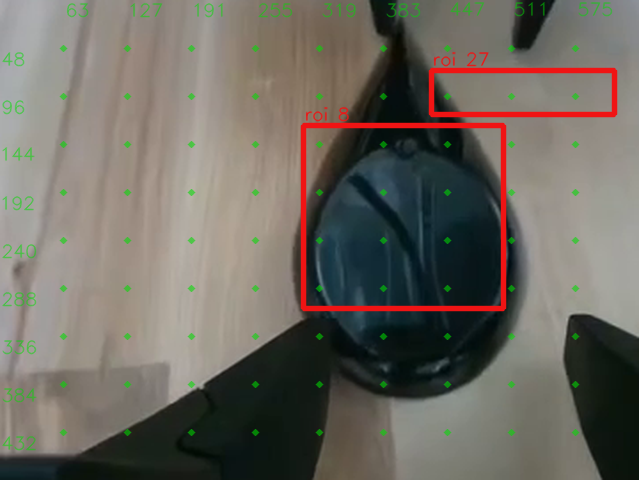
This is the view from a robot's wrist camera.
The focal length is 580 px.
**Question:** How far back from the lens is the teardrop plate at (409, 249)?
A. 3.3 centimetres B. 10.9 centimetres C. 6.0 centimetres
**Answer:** B. 10.9 centimetres

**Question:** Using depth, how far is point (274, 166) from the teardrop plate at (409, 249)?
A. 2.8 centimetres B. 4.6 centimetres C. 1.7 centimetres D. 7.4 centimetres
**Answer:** B. 4.6 centimetres

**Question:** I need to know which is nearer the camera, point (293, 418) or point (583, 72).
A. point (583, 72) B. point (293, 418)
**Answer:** B. point (293, 418)

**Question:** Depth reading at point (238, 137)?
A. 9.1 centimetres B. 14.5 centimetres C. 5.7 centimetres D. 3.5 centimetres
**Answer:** B. 14.5 centimetres

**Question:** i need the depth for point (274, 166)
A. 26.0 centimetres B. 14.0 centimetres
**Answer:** B. 14.0 centimetres

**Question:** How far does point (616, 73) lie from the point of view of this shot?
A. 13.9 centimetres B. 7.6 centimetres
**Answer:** A. 13.9 centimetres

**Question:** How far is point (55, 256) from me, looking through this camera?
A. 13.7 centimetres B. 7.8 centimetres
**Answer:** A. 13.7 centimetres

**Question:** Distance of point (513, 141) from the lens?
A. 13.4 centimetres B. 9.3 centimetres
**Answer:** A. 13.4 centimetres

